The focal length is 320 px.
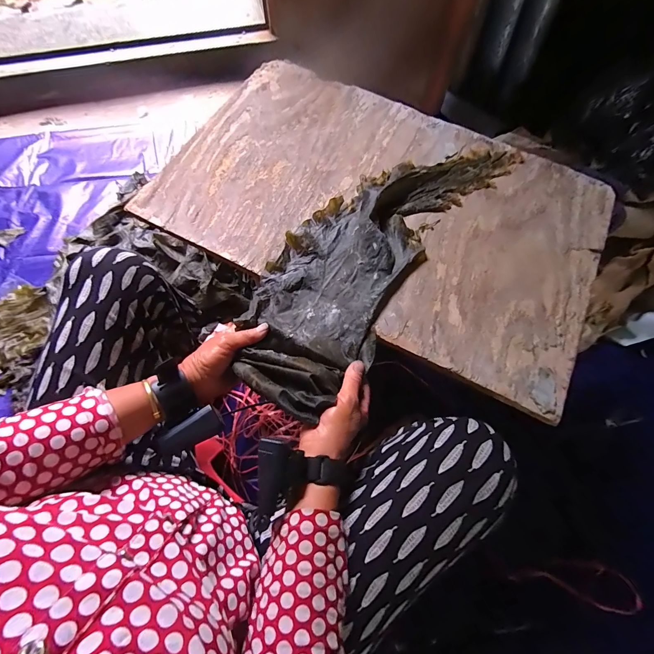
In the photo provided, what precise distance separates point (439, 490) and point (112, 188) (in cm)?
123.1

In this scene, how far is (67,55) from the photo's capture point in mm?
1113

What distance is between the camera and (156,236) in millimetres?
823

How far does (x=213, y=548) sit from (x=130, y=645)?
0.123 meters

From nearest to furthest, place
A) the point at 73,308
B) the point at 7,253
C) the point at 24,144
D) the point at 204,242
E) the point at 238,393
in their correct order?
the point at 73,308 → the point at 204,242 → the point at 238,393 → the point at 7,253 → the point at 24,144

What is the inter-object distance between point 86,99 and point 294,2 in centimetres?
83.4

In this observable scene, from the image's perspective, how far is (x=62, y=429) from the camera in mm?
296

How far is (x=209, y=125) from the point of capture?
0.587 m

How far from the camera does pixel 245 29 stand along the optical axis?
1.168 meters

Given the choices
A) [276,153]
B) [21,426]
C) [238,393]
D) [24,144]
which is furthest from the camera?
[24,144]

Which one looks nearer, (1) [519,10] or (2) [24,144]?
(1) [519,10]

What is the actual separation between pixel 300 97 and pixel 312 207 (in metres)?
0.269

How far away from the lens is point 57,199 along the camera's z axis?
1.022 metres

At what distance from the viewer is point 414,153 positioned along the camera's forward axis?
1.861 feet

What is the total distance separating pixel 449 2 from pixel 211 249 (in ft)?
3.463

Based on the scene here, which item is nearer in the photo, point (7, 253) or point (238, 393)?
point (238, 393)

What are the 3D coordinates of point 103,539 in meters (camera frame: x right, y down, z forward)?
(-0.169, 0.160, 0.240)

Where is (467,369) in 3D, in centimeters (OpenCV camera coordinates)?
(18.6, 5.6, 42.4)

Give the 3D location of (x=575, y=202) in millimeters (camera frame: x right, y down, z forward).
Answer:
(420, -210, 540)

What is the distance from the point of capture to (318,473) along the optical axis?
32.7 cm

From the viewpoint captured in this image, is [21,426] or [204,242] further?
[204,242]

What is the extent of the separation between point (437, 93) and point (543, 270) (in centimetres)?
85.8

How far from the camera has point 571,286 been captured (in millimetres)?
476
